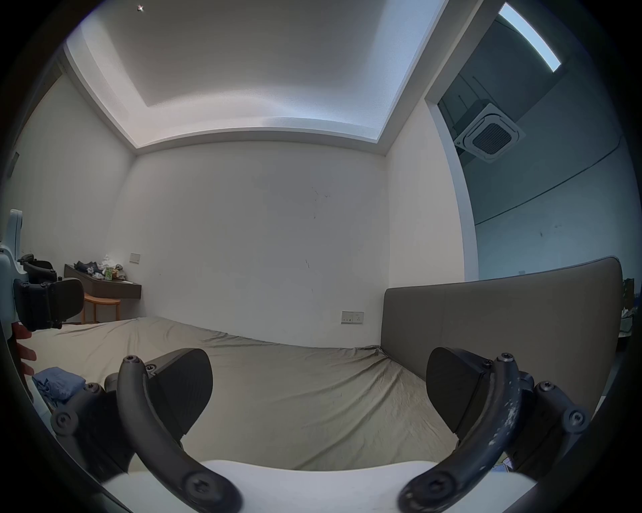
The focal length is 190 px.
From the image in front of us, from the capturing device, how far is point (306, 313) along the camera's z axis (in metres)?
1.42

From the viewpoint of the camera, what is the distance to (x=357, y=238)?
1.56m

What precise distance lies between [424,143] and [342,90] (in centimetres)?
103.4

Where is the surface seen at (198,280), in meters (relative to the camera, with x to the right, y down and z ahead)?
(-1.033, 0.193, 1.375)

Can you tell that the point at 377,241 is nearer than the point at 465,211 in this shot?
No

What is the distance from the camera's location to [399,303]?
1167mm

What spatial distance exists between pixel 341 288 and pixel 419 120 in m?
1.45

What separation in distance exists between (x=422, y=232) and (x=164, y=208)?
7.447 feet

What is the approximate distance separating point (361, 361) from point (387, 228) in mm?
1107

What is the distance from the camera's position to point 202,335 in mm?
1141

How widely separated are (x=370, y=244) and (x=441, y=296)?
872 millimetres

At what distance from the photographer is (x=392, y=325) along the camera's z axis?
3.988 feet

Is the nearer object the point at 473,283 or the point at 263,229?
the point at 473,283

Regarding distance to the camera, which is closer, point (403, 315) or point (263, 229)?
point (403, 315)

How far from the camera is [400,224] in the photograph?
141.6 cm

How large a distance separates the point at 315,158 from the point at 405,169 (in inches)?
33.25

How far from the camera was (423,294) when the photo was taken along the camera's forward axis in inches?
35.79

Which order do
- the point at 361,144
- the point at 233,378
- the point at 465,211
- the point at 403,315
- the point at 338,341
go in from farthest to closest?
the point at 361,144 > the point at 338,341 > the point at 403,315 > the point at 465,211 > the point at 233,378

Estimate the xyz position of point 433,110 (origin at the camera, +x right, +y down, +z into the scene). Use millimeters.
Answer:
(784, -1031, 911)

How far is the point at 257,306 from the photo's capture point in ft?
4.57

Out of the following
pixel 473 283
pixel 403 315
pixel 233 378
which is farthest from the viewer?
pixel 403 315

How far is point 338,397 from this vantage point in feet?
2.09

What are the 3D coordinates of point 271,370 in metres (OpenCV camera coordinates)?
(-0.257, 0.585, 0.849)
